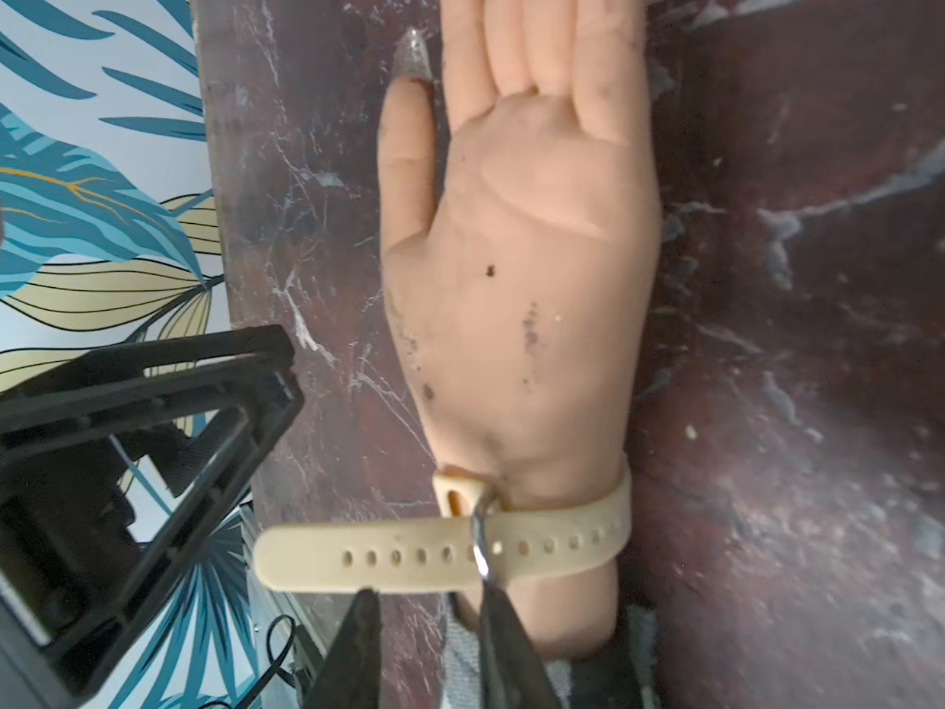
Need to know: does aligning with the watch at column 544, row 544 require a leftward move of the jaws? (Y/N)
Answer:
N
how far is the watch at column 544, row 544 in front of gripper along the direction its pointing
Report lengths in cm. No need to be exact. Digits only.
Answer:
2
